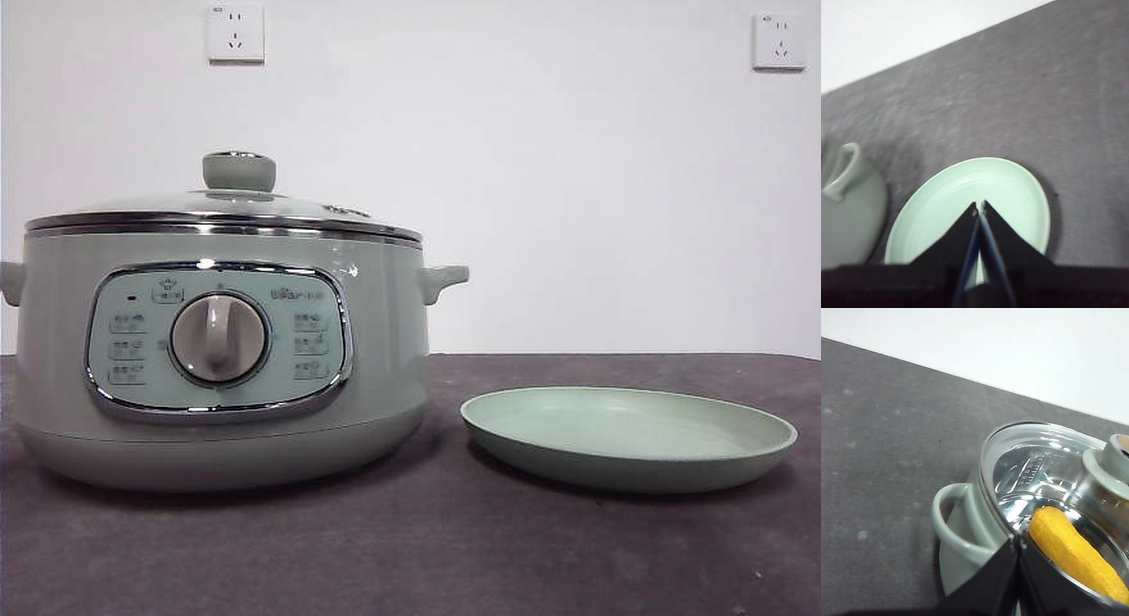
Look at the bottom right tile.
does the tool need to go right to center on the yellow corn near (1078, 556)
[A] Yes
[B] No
A

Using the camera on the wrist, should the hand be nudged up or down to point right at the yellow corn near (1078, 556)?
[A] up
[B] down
B

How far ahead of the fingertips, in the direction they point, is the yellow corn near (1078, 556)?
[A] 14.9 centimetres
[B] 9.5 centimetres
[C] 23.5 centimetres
A

